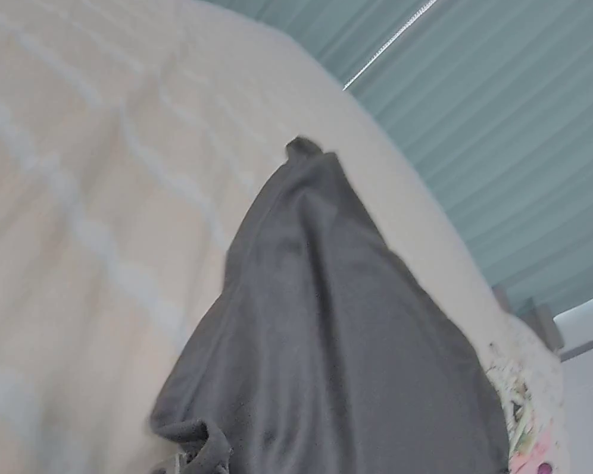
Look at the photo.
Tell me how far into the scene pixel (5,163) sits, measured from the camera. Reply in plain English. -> Pixel (5,163) has a depth from the camera of 11.0 centimetres.
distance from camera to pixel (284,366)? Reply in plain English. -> The camera sees pixel (284,366) at a depth of 16.2 centimetres.
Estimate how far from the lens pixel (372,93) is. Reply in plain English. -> The distance from the camera to pixel (372,93) is 154.0 centimetres.
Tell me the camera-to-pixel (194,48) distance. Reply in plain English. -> Along the camera's viewing axis, pixel (194,48) is 38.3 centimetres out.
